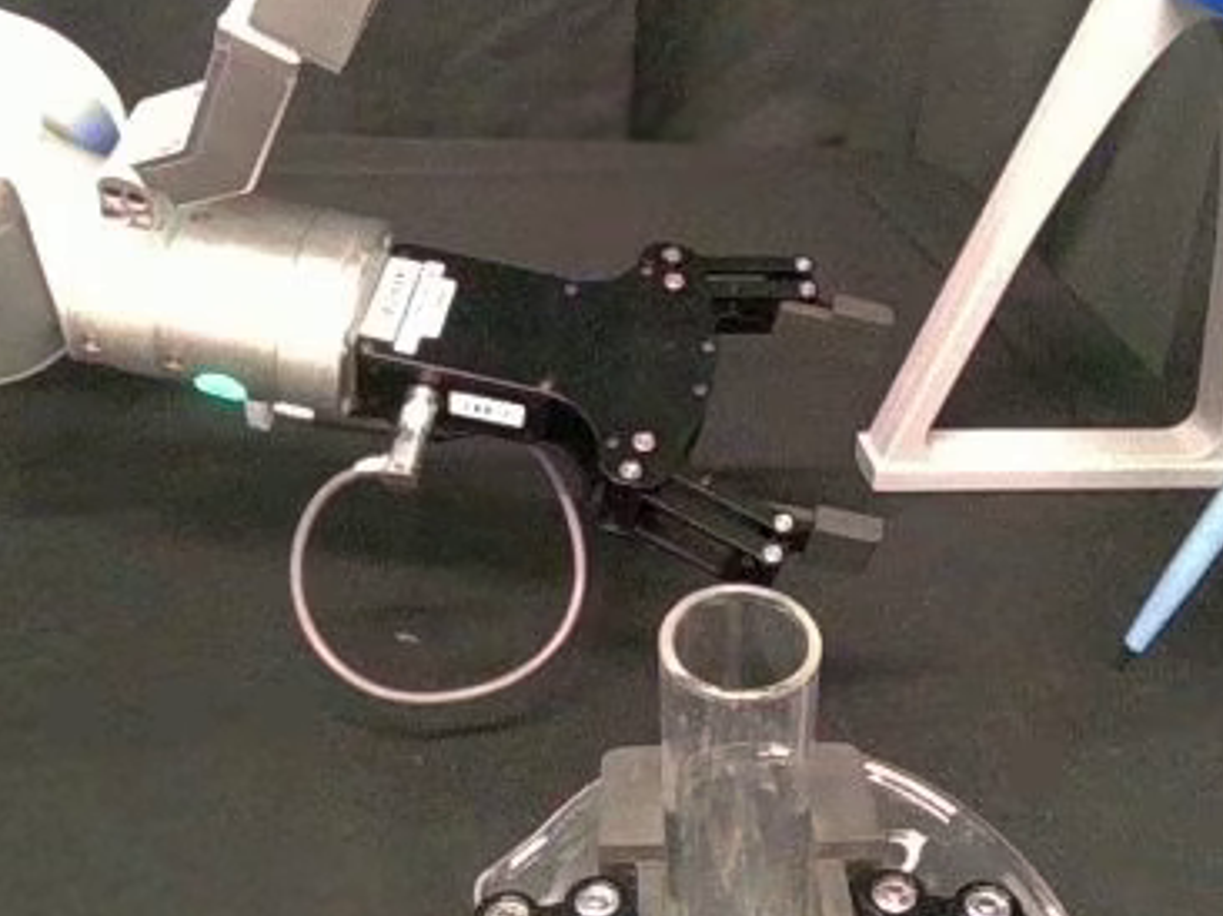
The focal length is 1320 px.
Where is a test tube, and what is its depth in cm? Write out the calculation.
Location: (736, 646)
Edge pixels: (666, 820), (810, 820)
Apparent size = 810 - 666 = 144 px
Physical size: about 1.6 cm
Distance = focal length * physical size / apparent size = 1320 * 1.6 / 144 = 14.7 cm
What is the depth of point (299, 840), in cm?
35.4
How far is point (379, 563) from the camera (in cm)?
45.2
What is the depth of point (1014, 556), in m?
0.498
